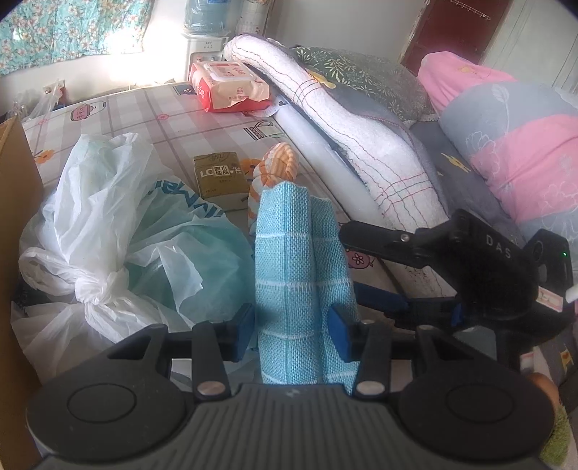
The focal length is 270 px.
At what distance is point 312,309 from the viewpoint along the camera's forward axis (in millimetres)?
136

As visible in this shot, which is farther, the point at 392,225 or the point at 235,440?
the point at 392,225

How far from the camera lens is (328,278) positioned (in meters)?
0.15

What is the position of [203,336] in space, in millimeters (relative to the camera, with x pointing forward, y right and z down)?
(87, -31, 32)

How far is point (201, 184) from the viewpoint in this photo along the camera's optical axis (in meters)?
0.27

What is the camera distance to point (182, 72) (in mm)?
1322

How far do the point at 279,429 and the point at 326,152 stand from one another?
37.2 centimetres

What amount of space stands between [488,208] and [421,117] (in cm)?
30.4

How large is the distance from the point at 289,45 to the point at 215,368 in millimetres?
2233

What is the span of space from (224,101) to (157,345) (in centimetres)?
40.7

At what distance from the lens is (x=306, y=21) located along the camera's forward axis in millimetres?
1516

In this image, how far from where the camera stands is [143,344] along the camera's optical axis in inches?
3.10

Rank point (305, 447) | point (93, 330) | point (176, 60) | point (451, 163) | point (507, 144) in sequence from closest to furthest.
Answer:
point (305, 447) → point (93, 330) → point (507, 144) → point (451, 163) → point (176, 60)

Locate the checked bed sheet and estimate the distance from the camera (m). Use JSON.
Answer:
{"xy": [173, 119], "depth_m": 0.373}

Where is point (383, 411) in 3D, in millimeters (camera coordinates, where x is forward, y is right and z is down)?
(50, 21, 38)

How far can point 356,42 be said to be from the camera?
6.105 ft

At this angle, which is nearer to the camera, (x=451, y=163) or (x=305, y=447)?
(x=305, y=447)

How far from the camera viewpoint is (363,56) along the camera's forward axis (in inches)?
22.26
